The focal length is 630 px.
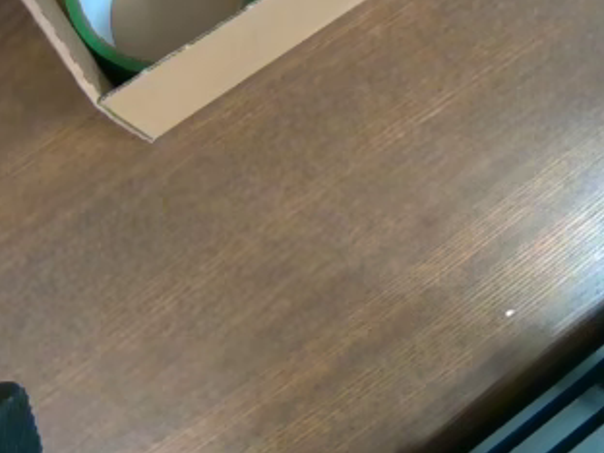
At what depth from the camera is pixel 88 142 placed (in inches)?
13.51

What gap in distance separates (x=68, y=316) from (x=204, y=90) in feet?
0.458

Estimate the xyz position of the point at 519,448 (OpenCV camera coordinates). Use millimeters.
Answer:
(115, 117, 329)

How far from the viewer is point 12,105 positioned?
343 mm

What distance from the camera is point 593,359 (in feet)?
1.088

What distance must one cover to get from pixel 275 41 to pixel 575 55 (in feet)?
0.574

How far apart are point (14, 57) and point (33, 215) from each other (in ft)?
0.281

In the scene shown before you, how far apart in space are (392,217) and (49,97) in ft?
0.641

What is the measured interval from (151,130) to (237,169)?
49 millimetres

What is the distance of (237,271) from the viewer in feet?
1.131

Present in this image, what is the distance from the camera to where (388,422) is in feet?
1.137

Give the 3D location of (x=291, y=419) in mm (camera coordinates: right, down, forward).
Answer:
(-5, 103, 346)

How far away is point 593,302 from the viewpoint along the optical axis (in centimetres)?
34.8

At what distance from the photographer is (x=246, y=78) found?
0.342 m

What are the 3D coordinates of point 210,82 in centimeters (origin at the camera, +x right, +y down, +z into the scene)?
(-4.4, -7.1, 30.8)

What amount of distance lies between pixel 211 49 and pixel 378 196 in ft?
0.420

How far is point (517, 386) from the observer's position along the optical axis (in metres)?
0.348

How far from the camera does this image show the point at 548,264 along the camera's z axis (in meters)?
0.348
